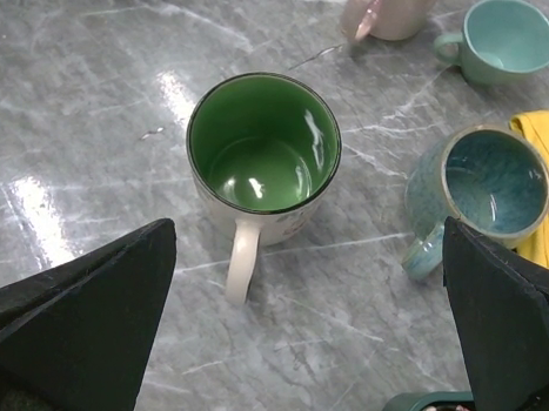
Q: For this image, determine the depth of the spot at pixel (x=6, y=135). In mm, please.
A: I'd estimate 410mm.
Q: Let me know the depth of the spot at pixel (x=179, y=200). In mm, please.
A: Around 403mm.
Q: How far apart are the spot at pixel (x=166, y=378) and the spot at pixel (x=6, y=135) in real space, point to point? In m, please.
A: It comes to 0.243m.
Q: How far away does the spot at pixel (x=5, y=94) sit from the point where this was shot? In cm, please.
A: Maybe 42.0cm.
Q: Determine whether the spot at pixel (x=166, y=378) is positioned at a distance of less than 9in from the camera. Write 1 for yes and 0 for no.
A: 0
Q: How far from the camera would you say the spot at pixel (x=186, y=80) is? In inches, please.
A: About 17.1in.
